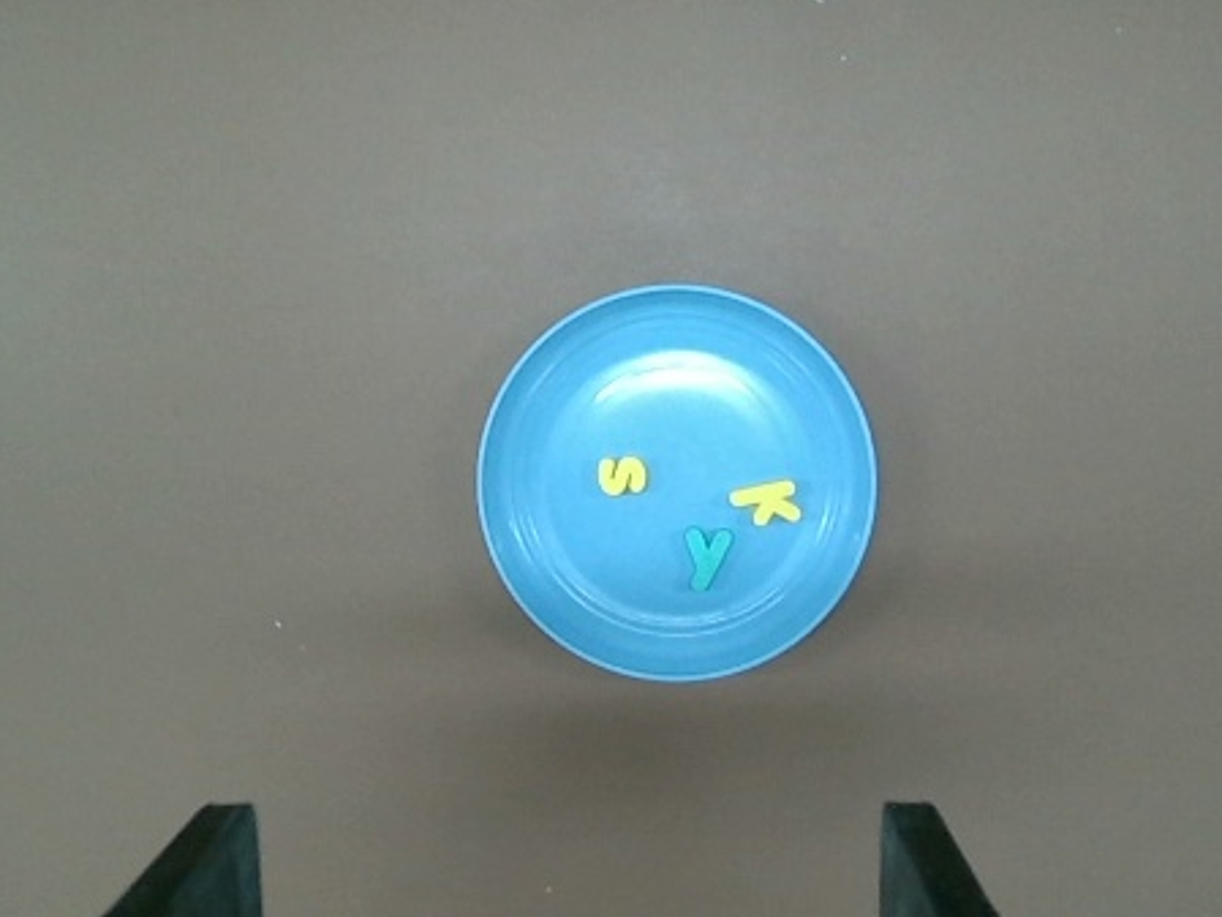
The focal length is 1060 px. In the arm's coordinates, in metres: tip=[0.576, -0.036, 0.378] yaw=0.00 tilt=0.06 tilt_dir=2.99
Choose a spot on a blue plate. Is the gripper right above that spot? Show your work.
Blue plate: pixel (659, 376)
Going straight down, the gripper lands at: (665, 491)
Gap right in the image ~ -0.002 m
Gap up in the image ~ 0.058 m
Image right, in the arm's axes = (cos(yaw), sin(yaw)) = (cos(0.00), sin(0.00)) = (1.000, 0.000)
Image up, in the arm's axes = (-sin(yaw), cos(yaw)) = (0.000, 1.000)
Move = gap right * image right + gap up * image up = -0.002 * (1.000, 0.000) + 0.058 * (0.000, 1.000) = (-0.002, 0.058) m
New position = tip + move = (0.576, -0.036) + (-0.002, 0.058) = (0.574, 0.022) m
Distance to move = sqrt((-0.002)**2 + 0.058**2) = 0.058 m
Lined up (within 0.02 m)? 0.058 >= 0.02, so no
